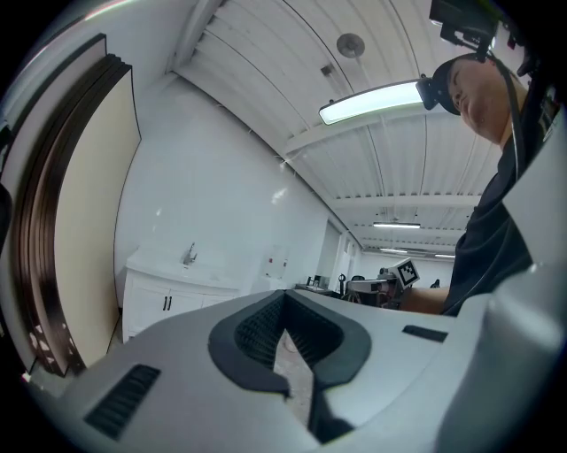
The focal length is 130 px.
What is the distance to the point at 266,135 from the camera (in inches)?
69.29

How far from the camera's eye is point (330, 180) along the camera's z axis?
265.0 cm

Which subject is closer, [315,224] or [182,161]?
[182,161]

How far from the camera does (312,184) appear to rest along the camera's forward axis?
2.661m

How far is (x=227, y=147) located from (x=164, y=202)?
103.4 cm

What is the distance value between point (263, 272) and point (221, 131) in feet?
7.047

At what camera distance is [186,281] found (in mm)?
863

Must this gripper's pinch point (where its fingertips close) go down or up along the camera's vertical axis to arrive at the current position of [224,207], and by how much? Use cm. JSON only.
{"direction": "up", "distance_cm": 29.2}

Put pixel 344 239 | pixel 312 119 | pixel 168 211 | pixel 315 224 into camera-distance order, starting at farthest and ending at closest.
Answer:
pixel 344 239 > pixel 315 224 > pixel 312 119 > pixel 168 211

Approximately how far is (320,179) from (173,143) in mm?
2581

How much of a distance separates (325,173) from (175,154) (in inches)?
95.97

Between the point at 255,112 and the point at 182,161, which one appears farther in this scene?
the point at 255,112

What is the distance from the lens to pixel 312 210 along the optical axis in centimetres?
297.7

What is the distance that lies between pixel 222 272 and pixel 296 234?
4.952 ft

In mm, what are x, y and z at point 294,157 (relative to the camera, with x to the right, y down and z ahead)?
(174, -1166, 2082)

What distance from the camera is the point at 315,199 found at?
3.082m

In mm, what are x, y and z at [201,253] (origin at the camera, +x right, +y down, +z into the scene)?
(-955, 314, 1387)

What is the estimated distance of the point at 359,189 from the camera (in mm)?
2606

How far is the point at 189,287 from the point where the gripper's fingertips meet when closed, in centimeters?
119.2

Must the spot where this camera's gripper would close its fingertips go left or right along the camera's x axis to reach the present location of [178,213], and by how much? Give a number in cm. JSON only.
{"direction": "left", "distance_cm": 112.7}

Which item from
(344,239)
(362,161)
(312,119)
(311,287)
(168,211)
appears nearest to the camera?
(168,211)

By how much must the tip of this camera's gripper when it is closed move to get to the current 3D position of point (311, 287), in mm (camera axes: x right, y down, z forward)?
(524, 1152, 2333)

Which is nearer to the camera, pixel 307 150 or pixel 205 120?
pixel 205 120

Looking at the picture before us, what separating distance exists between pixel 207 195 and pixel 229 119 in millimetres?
1156

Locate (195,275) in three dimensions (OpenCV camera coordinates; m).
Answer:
(-0.938, 0.521, 1.214)

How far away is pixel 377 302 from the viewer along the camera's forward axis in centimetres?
31.9

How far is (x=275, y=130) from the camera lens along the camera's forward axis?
179.1cm
